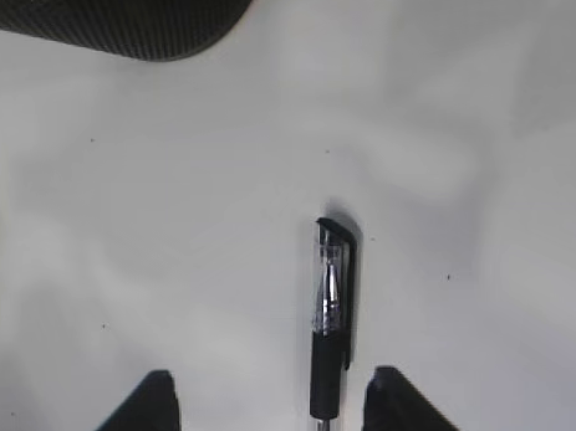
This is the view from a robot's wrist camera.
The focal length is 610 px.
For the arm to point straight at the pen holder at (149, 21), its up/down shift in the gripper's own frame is 6.3 cm up.
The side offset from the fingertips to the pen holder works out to 3.0 cm left.
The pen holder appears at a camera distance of 17.0 cm.
